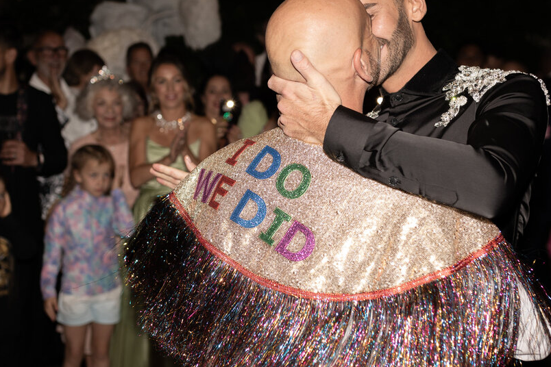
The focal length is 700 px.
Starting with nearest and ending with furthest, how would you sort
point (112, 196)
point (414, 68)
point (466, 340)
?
point (466, 340) → point (414, 68) → point (112, 196)

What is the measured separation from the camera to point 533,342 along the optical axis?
1.49 meters

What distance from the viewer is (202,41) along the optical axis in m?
6.58

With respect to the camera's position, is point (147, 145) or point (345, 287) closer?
point (345, 287)

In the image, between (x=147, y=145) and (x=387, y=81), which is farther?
(x=147, y=145)

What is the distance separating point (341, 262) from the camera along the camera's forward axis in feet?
4.71

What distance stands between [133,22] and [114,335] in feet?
12.7

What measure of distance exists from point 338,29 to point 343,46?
1.4 inches

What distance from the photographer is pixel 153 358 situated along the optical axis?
11.7 feet

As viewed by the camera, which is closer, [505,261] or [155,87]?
[505,261]

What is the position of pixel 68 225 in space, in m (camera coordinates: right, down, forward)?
(-1.09, 0.22, 3.69)

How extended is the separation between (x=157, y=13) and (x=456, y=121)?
18.5 ft

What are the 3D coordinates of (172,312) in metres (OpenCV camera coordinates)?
(-0.24, 0.30, 1.62)

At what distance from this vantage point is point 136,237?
1.78 metres

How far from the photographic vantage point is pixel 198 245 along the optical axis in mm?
1613

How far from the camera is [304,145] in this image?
1549mm

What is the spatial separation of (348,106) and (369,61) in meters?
0.11

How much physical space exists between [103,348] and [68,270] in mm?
456

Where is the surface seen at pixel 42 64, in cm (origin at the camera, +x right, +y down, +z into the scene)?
(-164, -84, 490)

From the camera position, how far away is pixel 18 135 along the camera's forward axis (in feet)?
12.5

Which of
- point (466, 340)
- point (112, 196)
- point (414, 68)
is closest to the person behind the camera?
point (466, 340)

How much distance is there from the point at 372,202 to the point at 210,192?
414mm

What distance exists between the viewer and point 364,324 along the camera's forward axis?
1.40 meters
